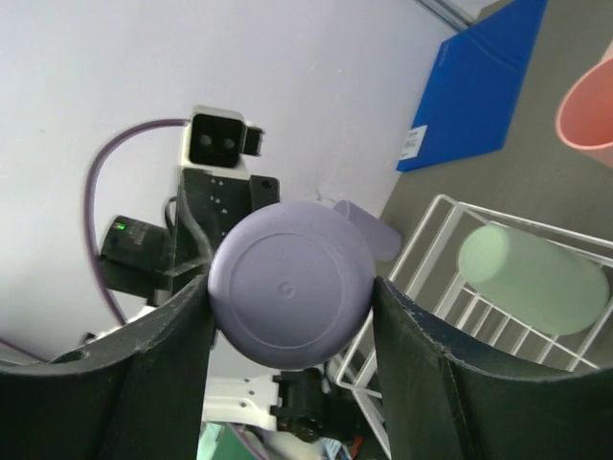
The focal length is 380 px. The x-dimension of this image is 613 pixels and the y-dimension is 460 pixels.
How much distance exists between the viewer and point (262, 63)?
0.732 meters

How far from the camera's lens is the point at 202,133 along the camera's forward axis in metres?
0.284

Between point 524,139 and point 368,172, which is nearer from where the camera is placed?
point 524,139

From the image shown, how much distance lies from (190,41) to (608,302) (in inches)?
28.80

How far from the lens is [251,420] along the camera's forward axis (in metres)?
0.521

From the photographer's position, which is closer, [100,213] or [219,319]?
[219,319]

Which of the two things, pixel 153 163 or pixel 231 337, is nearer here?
pixel 231 337

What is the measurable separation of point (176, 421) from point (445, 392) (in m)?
0.060

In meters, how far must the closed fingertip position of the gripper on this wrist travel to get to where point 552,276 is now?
0.248

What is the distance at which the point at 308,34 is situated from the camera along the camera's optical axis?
74.1cm

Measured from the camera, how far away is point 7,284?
70.0cm

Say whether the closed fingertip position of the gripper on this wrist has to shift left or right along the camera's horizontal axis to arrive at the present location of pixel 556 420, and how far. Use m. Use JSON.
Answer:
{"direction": "right", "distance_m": 0.032}

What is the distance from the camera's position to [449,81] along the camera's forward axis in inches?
29.41

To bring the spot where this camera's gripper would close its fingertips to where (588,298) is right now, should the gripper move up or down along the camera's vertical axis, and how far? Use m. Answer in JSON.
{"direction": "down", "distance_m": 0.034}

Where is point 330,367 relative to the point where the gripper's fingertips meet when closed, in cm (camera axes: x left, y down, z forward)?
(-4.7, 21.8, 51.5)

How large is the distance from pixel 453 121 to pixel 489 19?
0.720ft

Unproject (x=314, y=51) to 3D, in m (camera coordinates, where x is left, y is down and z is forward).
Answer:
(-0.017, -0.366, 0.751)

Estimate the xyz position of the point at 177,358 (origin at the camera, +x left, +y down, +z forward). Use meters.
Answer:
(0.031, 0.030, 0.089)

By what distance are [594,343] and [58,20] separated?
0.877 metres

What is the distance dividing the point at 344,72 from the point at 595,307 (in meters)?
0.634

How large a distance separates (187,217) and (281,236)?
5.30 inches

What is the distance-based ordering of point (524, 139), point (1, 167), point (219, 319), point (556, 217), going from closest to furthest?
point (219, 319), point (556, 217), point (524, 139), point (1, 167)

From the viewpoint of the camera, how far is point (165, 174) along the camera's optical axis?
0.726 meters

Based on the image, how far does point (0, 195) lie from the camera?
66.4 centimetres

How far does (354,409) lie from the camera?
0.573 metres

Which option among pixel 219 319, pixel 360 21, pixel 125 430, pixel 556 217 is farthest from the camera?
pixel 360 21

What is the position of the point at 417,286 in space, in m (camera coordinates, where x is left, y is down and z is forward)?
(-0.131, 0.063, 0.445)
